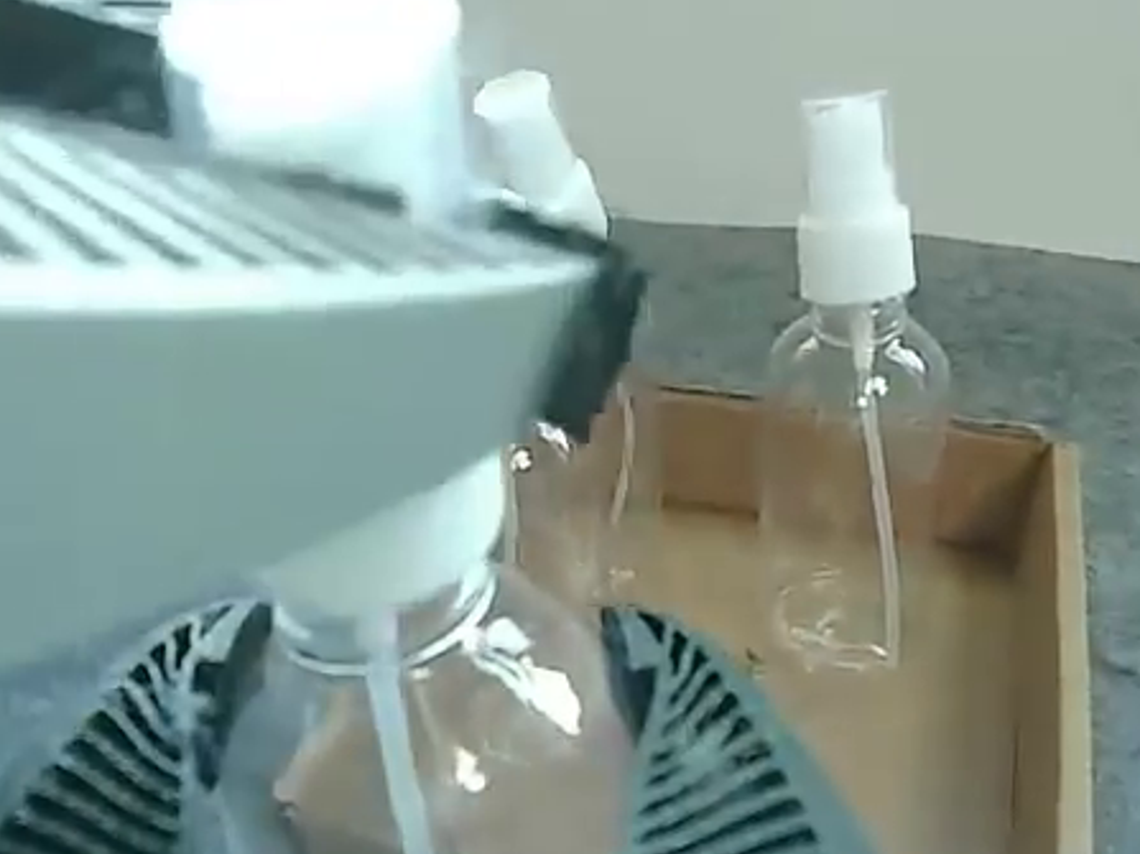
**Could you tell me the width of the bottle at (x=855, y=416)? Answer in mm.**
roughly 37mm

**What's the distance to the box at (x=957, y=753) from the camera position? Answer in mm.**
It's 269mm away.

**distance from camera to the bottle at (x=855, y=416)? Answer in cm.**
It's roughly 24.9cm from the lens.

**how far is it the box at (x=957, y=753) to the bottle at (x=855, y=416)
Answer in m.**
approx 0.087m

